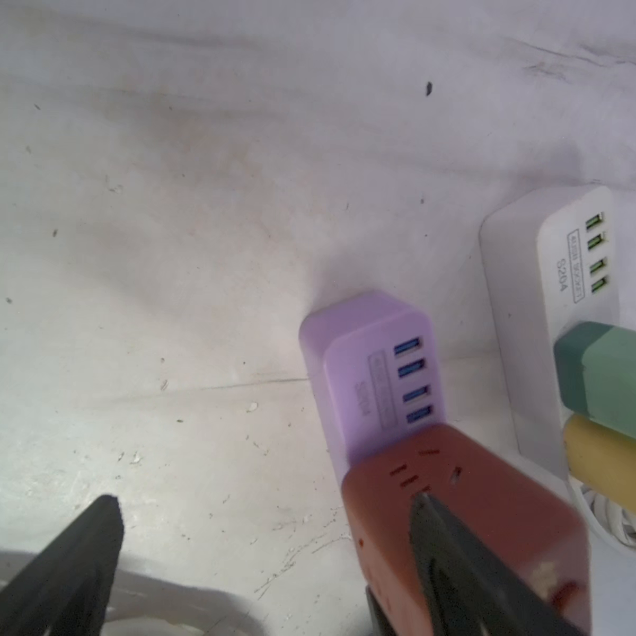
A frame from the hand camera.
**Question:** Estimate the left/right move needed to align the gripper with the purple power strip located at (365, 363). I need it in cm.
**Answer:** 3.7 to the right

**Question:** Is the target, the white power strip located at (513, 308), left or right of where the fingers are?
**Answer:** right

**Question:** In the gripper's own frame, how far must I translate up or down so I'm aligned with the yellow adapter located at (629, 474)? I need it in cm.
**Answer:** 5.7 down

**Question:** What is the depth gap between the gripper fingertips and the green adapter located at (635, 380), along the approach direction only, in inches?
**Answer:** 2.6

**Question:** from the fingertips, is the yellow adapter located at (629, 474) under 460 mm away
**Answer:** yep

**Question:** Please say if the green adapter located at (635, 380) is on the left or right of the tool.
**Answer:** right

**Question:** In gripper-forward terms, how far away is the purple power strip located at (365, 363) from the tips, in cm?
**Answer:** 5.7

